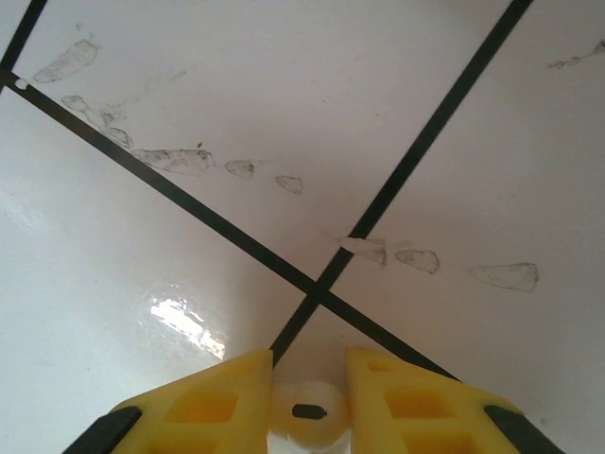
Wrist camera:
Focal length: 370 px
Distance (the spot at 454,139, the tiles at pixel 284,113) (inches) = 1.6
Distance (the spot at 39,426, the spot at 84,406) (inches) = 0.6
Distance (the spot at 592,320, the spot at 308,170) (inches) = 3.0
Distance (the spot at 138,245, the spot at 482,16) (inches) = 3.9
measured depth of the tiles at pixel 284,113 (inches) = 3.5
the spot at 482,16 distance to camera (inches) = 3.3
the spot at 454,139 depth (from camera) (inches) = 3.4
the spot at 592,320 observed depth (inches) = 3.4
